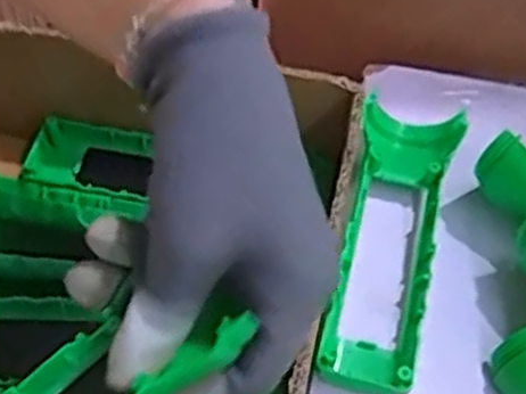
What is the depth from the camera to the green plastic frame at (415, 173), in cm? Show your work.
Opposite edges: (414, 123), (362, 392)
True span across the line of sight ≈ 13.4 cm
Apparent span = √((414 − 362)² + (392 − 123)²) = 274 px
Focal length ≈ 840 px
Depth = focal length × true span ÷ apparent span = 840 × 13.4 ÷ 274 = 41.1 cm
